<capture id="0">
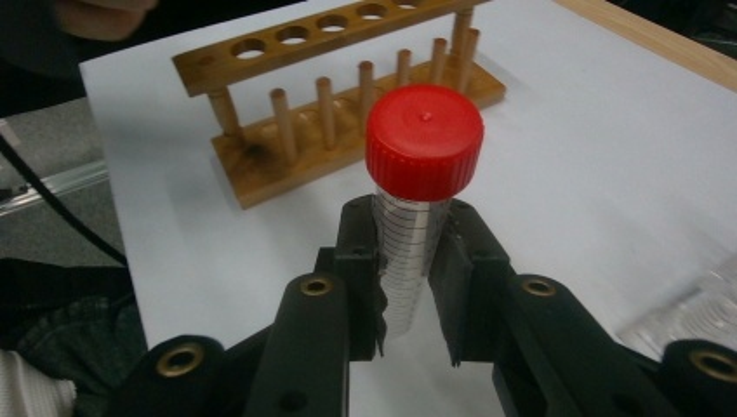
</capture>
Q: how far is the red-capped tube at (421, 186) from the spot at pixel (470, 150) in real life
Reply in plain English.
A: Straight-line distance, the spot at pixel (470, 150) to the red-capped tube at (421, 186): 1.0 centimetres.
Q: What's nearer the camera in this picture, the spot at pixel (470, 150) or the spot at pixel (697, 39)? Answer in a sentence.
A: Of the two, the spot at pixel (470, 150) and the spot at pixel (697, 39), the one nearest the camera is the spot at pixel (470, 150).
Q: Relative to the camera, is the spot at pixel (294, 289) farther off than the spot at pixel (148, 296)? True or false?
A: false
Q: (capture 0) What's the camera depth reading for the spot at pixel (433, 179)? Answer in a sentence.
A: The distance from the camera to the spot at pixel (433, 179) is 6.3 centimetres.
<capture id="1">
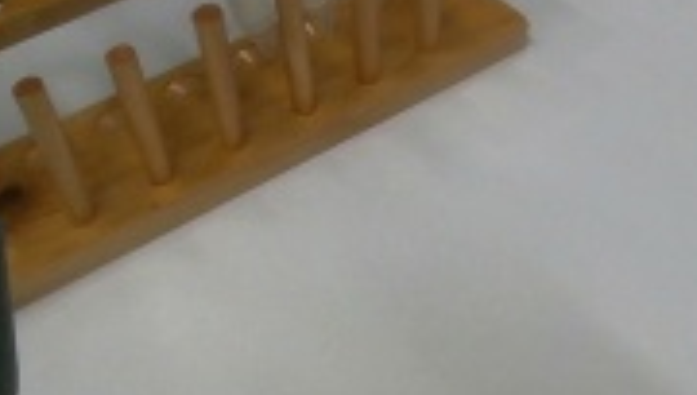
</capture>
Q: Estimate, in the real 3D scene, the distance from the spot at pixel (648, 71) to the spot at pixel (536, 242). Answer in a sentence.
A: The spot at pixel (536, 242) lies at a distance from the spot at pixel (648, 71) of about 10.4 centimetres.
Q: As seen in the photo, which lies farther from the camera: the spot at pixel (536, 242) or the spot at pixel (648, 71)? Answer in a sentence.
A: Of the spot at pixel (536, 242) and the spot at pixel (648, 71), the one sitting further away is the spot at pixel (648, 71).
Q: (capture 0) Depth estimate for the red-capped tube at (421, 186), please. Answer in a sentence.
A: Relative to the camera, the red-capped tube at (421, 186) sits at a depth of 6.4 centimetres.
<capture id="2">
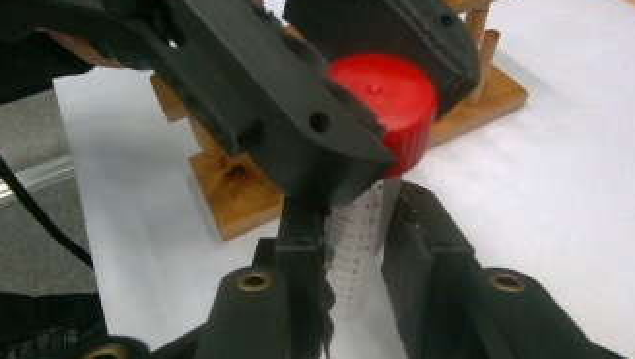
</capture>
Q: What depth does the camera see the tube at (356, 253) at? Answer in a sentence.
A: The distance between the lens and the tube at (356, 253) is 9.5 centimetres.
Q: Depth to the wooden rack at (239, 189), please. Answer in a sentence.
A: From the look of it, the wooden rack at (239, 189) is 26.8 centimetres from the camera.
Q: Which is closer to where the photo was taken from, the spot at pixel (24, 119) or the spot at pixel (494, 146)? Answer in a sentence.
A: Looking at the spot at pixel (24, 119) and the spot at pixel (494, 146), what sits nearer the lens is the spot at pixel (494, 146).
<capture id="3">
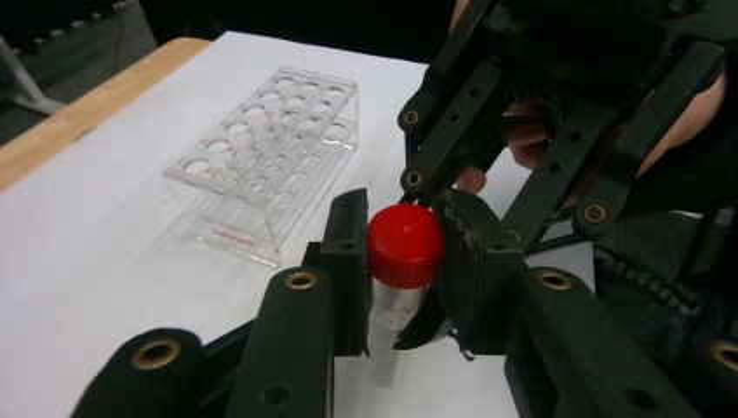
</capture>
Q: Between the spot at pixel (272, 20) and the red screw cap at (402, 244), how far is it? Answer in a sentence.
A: The real-world distance between the red screw cap at (402, 244) and the spot at pixel (272, 20) is approximately 120.3 centimetres.
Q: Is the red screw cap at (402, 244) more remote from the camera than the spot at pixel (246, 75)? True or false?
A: false
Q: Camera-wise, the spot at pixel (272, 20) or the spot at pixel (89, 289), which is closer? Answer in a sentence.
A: Between the spot at pixel (272, 20) and the spot at pixel (89, 289), the lens is nearest to the spot at pixel (89, 289).
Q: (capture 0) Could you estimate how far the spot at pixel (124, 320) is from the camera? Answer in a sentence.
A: From the lens, the spot at pixel (124, 320) is about 28.9 centimetres away.
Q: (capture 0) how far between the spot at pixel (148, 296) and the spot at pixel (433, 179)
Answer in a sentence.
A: Measured point to point, the spot at pixel (148, 296) and the spot at pixel (433, 179) are 22.4 centimetres apart.
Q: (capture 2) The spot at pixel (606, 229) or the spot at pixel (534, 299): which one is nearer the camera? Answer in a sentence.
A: Weighing the spot at pixel (606, 229) against the spot at pixel (534, 299) for camera distance, the nearer is the spot at pixel (534, 299).
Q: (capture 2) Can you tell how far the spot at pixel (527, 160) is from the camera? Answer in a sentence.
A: Seen from the camera, the spot at pixel (527, 160) lies at a depth of 28.7 centimetres.
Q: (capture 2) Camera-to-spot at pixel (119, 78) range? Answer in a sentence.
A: Relative to the camera, the spot at pixel (119, 78) sits at a depth of 38.1 centimetres.
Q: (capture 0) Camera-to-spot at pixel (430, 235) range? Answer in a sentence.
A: The distance between the lens and the spot at pixel (430, 235) is 8.4 centimetres.
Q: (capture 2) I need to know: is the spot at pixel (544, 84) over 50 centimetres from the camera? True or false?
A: false
